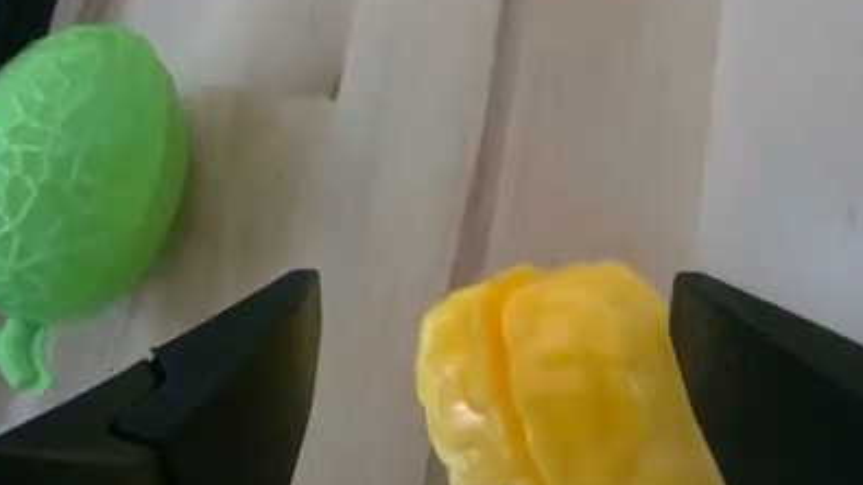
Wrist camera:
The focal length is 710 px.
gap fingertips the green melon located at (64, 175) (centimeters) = 9.4
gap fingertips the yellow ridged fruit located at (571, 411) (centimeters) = 2.1
